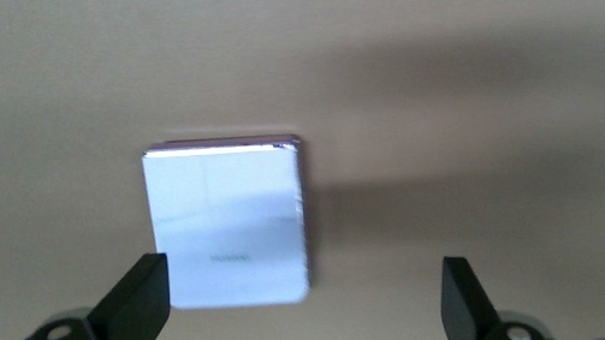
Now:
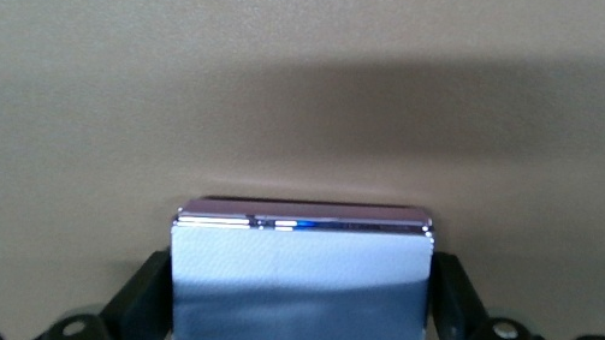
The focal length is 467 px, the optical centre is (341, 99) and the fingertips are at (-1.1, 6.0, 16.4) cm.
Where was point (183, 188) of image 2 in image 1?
[150, 138]
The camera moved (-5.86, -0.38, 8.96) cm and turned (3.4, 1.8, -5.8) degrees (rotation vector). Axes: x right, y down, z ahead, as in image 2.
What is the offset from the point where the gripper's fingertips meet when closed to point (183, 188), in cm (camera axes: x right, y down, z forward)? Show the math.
Same point in image 1: (150, 138)
Lens distortion: small
Corrected for the turn = (150, 138) rotated by (-3.4, -1.8, 5.8) degrees = (127, 146)
Disparity in x = 127 − 183 = -56 px
Pixels from centre = 127 − 341 = -214 px
Depth = (focal length × move right − pixels from centre × move ahead) ÷ disparity = (467 × (-5.86) − (-214) × 8.96) ÷ (-56) = (-2736.62 − (-1917.44)) ÷ (-56) = -819.18 ÷ (-56) = 14.6 cm
Right of the camera = (x − centre x) × depth ÷ focal length = (183 − 341) × 14.6 ÷ 467 = -4.9 cm
Down from the camera = (y − centre y) × depth ÷ focal length = (188 − 99) × 14.6 ÷ 467 = 2.8 cm
From the fingertips = (right, down, depth) − fingertips = (-4.9, 2.8, 14.6) − (-1.1, 6.0, 16.4) = (-3.8, -3.2, -1.8) cm
Would closing now pinch that exact spot? no
